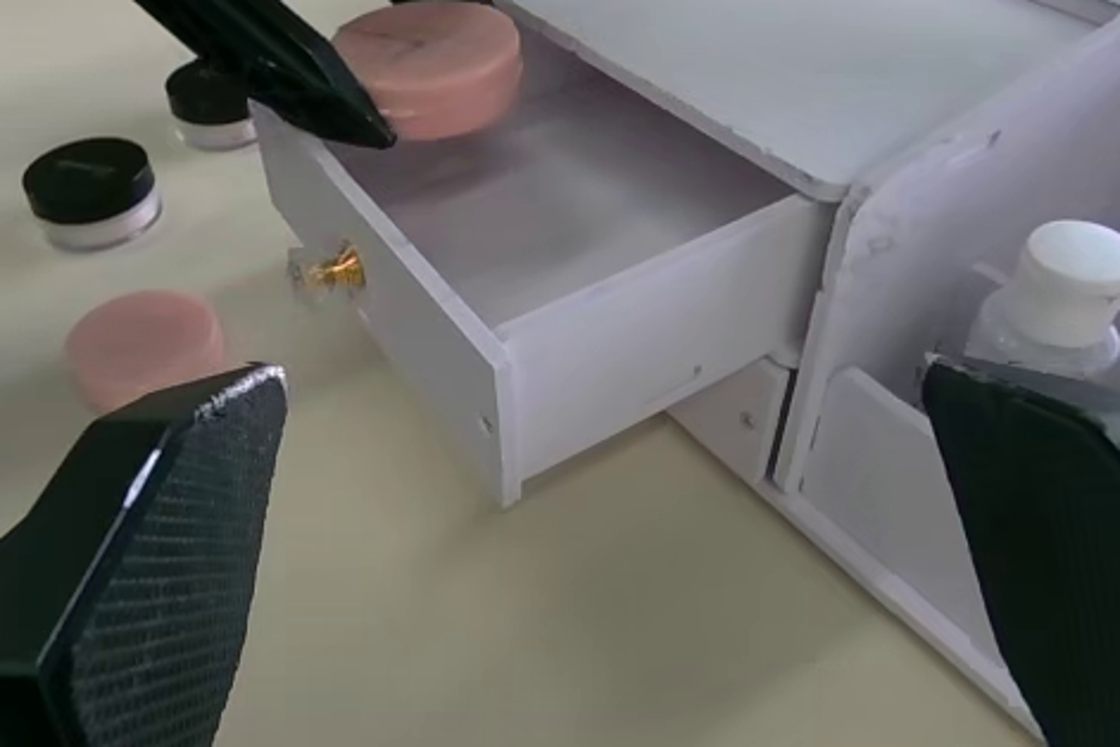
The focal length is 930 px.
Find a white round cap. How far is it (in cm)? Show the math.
Position in the image: (1080, 267)
Endpoints: (1040, 344), (1099, 226)
Apparent span = sqrt((1099 - 1040)**2 + (344 - 226)**2) = 132 px
Actual span ~ 2.9 cm
Depth = focal length * actual span / apparent span = 930 * 2.9 / 132 = 20.4 cm
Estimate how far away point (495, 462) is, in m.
0.216
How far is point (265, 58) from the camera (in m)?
0.242
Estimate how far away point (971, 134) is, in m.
0.227
